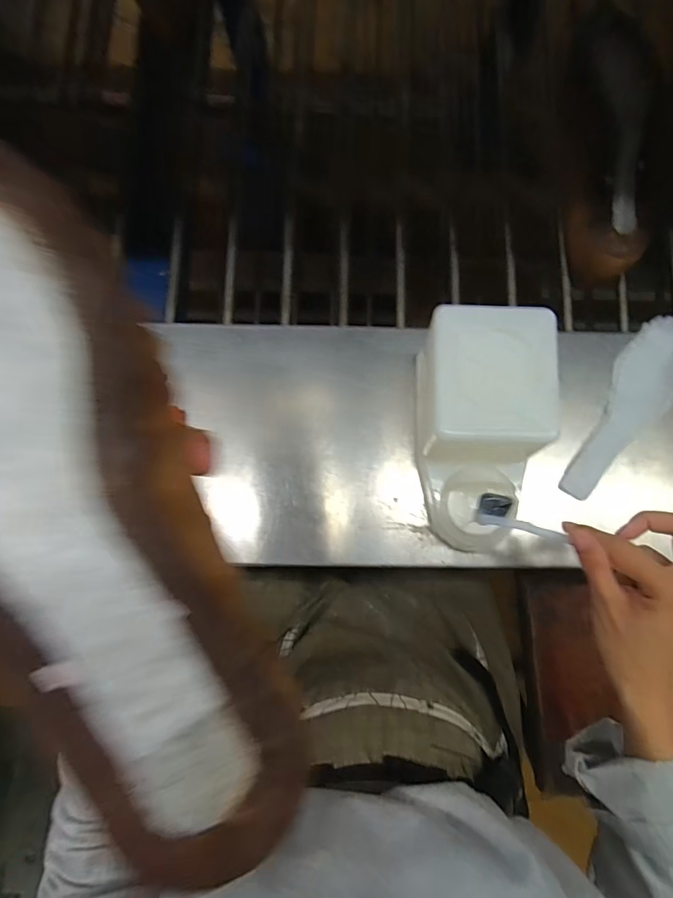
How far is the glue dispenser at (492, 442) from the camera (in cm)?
38.3
